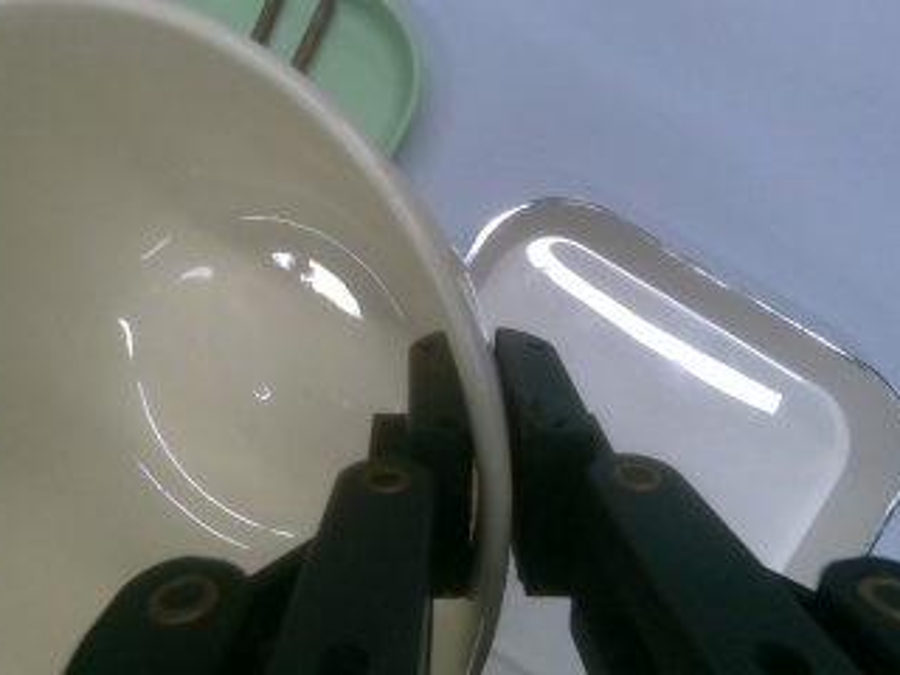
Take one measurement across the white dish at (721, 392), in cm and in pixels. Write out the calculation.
Physical size ≈ 16.8 cm
Opposite edges: (501, 219), (885, 518)
Size in the image = √((885 − 501)² + (518 − 219)²) = 487 px
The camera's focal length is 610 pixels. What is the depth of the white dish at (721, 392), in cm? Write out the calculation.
Distance = focal length × physical size ÷ size in the image = 610 × 16.8 ÷ 487 = 21.0 cm
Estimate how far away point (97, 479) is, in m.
0.174
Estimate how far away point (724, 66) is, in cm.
20.5
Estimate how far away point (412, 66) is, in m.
0.202
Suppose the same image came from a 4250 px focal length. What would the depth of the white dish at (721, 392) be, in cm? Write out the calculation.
Distance = focal length × physical size ÷ size in the image = 4250 × 16.8 ÷ 487 = 146.6 cm
